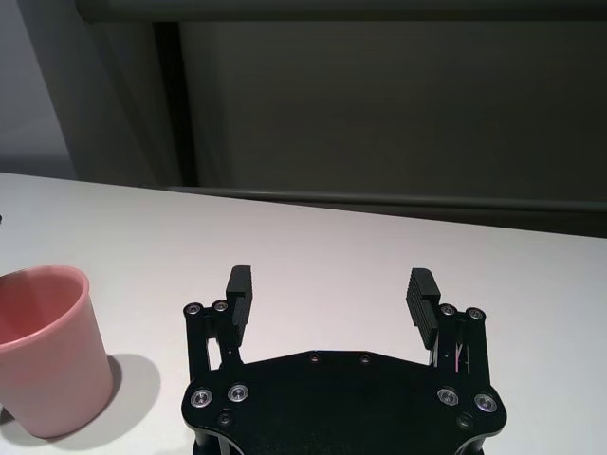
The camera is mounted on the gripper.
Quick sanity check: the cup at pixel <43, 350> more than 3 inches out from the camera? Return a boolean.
true
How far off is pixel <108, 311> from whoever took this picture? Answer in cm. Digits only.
31.4
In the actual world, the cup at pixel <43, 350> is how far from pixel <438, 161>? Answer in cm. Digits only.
89.3
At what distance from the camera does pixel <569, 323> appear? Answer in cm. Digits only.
30.0
